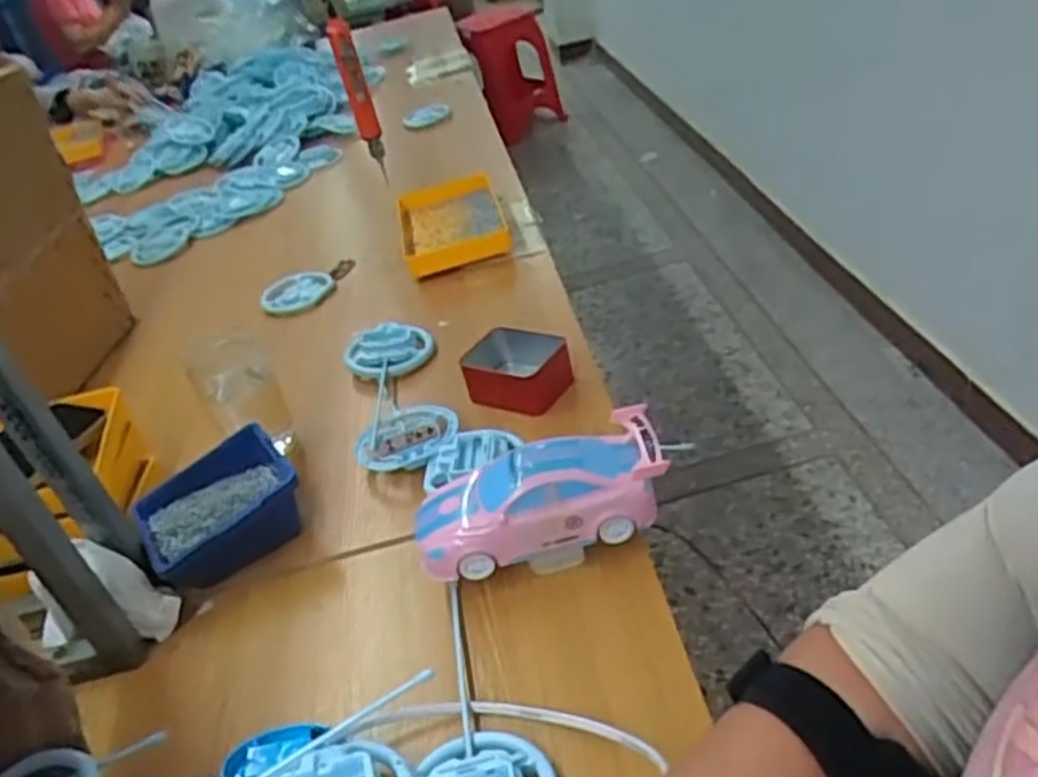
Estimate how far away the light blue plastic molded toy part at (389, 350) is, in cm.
87.9
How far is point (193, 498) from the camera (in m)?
0.70
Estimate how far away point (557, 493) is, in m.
0.62
